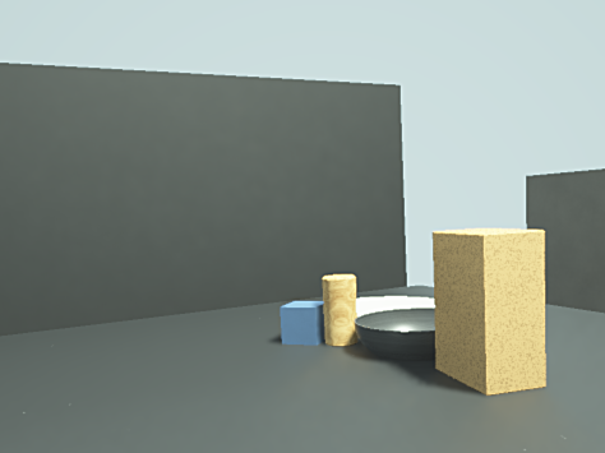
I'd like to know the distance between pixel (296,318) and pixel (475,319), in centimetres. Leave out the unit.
21.5
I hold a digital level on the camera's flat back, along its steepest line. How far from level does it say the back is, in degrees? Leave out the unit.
88
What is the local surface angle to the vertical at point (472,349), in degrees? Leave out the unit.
0
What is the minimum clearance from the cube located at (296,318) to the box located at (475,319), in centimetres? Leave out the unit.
14.1
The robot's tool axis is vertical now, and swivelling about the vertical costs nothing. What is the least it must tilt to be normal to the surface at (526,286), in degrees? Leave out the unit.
90
